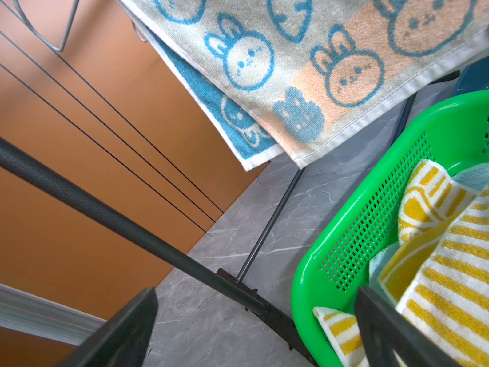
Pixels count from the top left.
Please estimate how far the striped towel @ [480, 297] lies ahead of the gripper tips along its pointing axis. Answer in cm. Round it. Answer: Estimated 3 centimeters.
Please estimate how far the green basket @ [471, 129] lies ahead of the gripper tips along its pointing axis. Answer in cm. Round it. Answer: Estimated 23 centimeters.
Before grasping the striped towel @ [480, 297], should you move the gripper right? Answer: Yes.
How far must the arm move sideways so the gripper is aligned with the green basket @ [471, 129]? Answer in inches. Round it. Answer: 12 inches right.
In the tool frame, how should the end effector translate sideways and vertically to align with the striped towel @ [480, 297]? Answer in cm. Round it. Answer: You'd move 16 centimeters right and 5 centimeters down.
